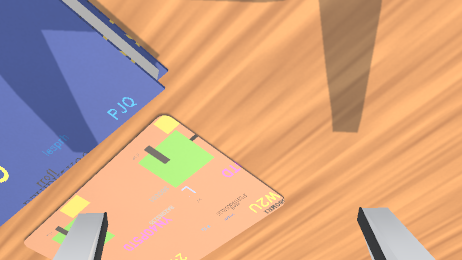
* **the card seen at (161, 207) depth (from camera):** 7 inches
* **fingertip advance needed to reach point (166, 73):** 1 inch
* **the card seen at (161, 207) lateral side vs the fingertips:** Left
* **point (166, 73) horizontal side vs hand:** Left
